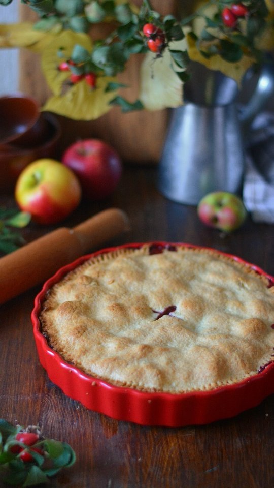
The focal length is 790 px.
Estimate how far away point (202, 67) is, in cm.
86.5
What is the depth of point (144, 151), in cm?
104.6
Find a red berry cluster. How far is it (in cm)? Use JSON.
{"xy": [79, 77], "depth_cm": 89.7}
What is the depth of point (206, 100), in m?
0.903
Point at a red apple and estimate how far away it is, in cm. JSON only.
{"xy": [47, 191], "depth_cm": 91.3}
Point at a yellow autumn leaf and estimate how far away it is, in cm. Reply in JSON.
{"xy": [82, 100], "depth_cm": 92.7}
